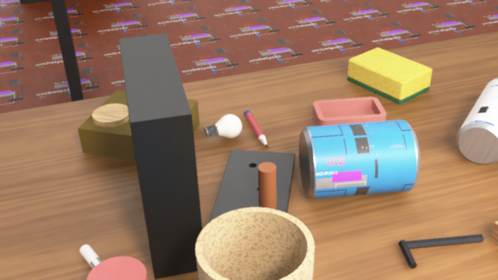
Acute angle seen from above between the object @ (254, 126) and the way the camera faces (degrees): 15°
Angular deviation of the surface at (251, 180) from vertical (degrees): 90°
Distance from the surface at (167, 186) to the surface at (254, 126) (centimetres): 26.4 cm
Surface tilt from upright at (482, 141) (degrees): 0°
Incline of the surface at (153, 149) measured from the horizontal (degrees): 90°
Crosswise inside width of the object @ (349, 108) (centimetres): 3.8 cm
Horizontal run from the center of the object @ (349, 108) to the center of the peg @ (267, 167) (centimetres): 20.4 cm
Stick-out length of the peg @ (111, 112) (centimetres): 0.7 cm
